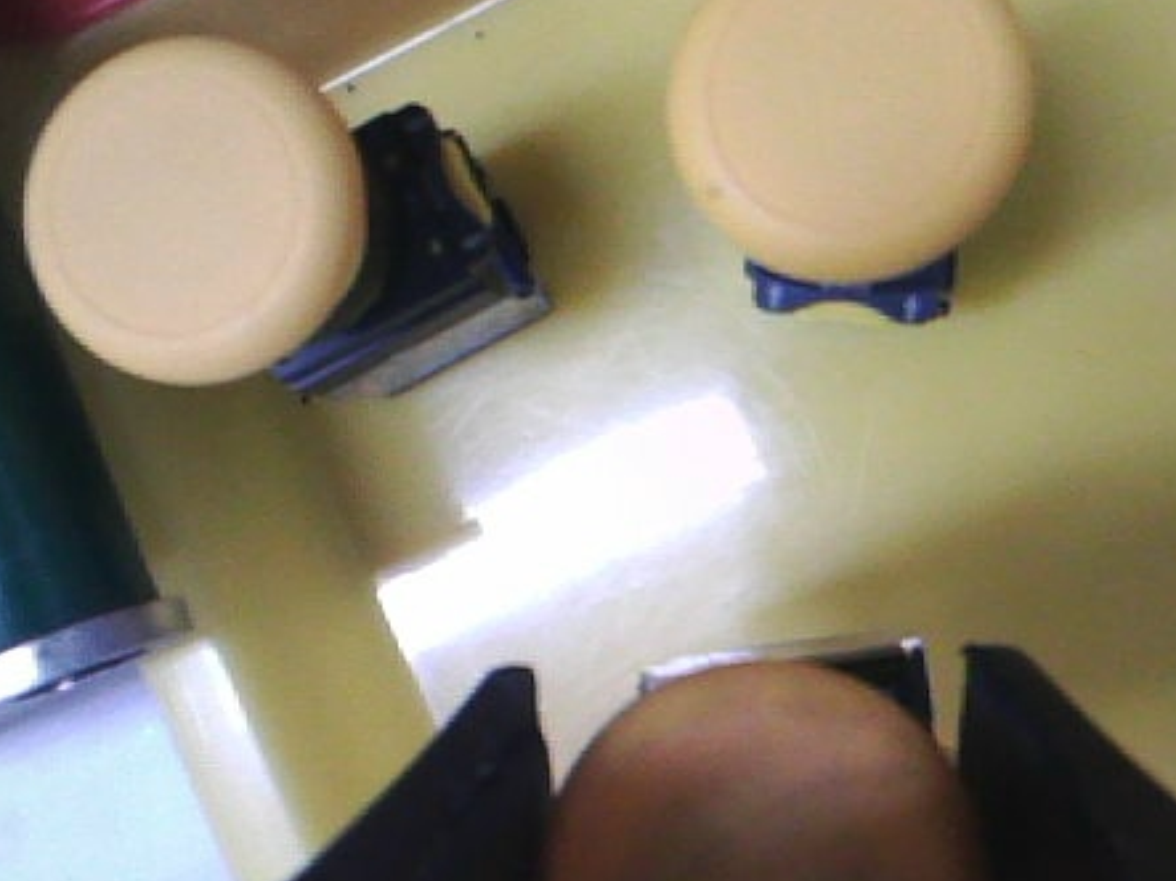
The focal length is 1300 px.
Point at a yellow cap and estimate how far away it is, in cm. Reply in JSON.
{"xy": [195, 184], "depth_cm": 14.4}
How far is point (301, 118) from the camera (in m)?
0.144
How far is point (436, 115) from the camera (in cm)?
22.3
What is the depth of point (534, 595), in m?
0.219
